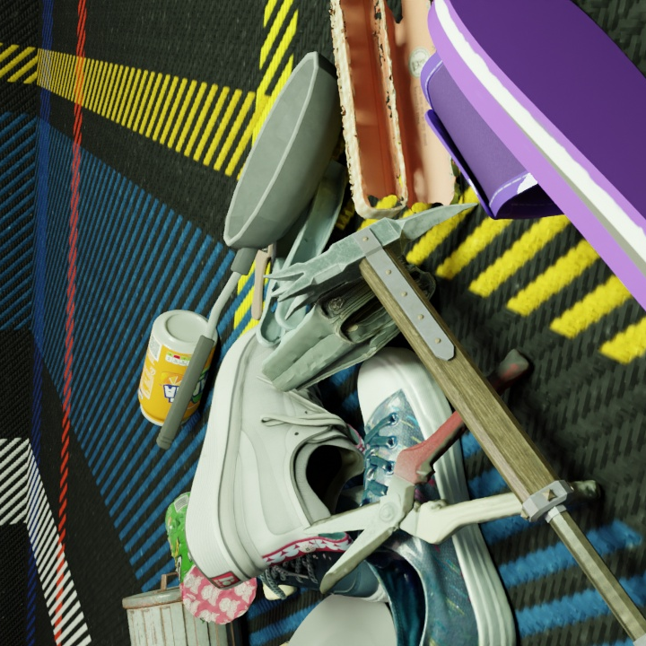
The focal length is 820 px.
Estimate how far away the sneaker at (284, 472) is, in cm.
67.1
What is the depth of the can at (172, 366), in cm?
102.9
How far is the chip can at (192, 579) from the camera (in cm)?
89.1
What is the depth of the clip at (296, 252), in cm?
68.1
